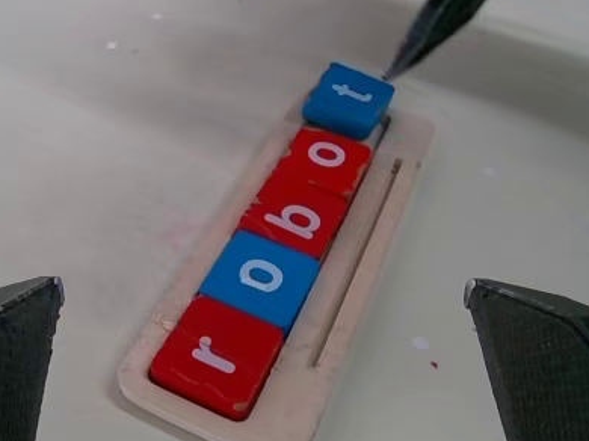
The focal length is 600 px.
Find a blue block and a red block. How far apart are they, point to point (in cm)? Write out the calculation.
Blue block: pixel (263, 278), depth ≈ 19.8 cm
Red block: pixel (216, 358), depth ≈ 17.9 cm
Difference in the image plane ≈ 2.8 cm
Depth difference = 19.8 − 17.9 = 1.9 cm
Straight-line distance = √(difference in the image plane² + depth difference²) = √(2.8² + 1.9²) = 3.4 cm
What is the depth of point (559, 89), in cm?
28.6
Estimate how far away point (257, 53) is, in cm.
29.1
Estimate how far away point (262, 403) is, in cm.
17.2
